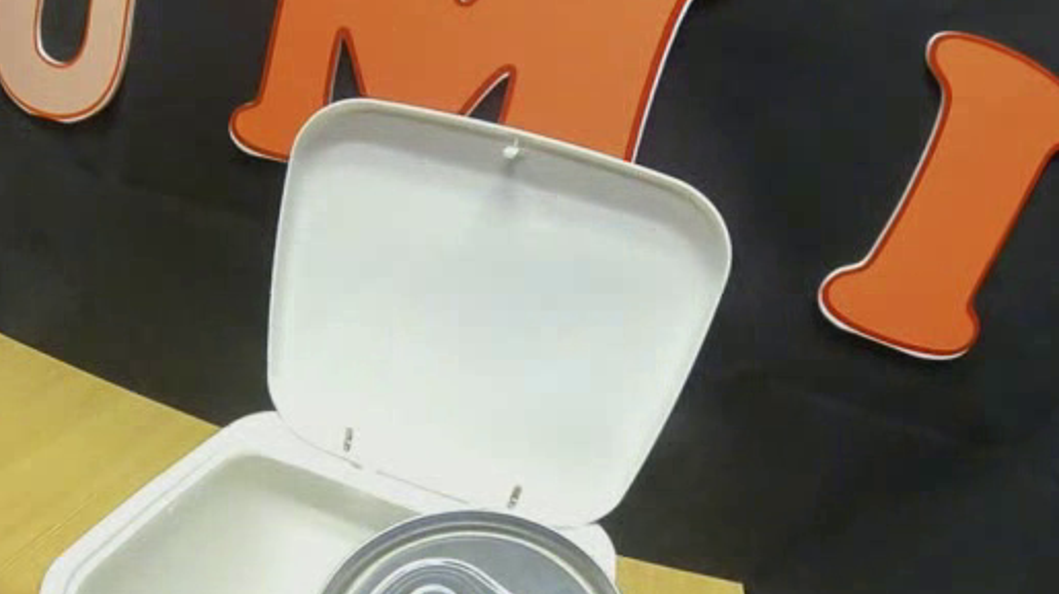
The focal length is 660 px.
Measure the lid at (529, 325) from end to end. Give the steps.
Real size ≈ 18.0 cm
Endpoints: (276, 257), (689, 369)
Size in the image = sqrt((689 - 276)^2 + (369 - 257)^2) = 428 px
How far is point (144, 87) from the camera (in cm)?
45.8
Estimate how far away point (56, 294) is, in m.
0.632
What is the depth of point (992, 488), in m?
0.440
